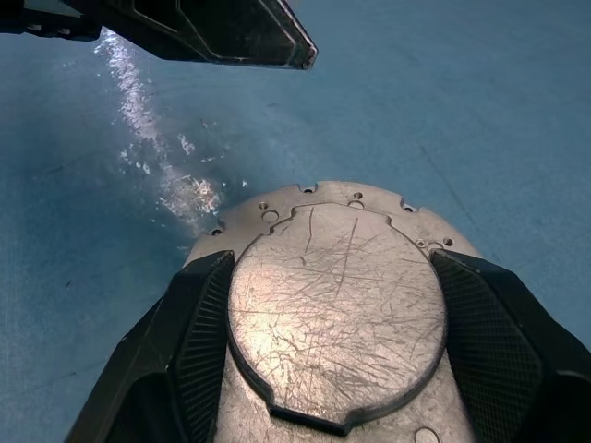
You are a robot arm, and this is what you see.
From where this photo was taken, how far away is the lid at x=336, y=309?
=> 8.8 centimeters
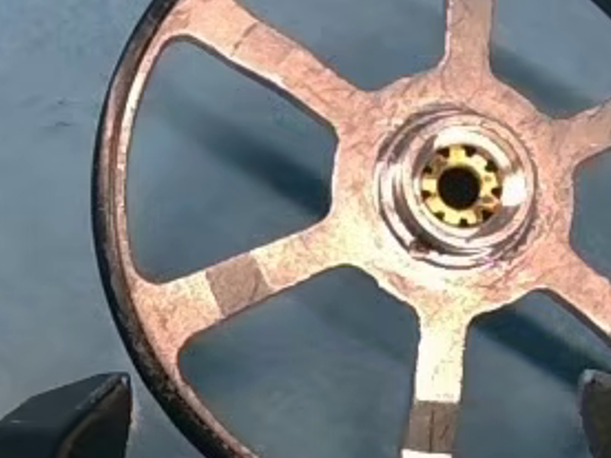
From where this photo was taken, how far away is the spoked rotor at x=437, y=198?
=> 11.6 centimeters
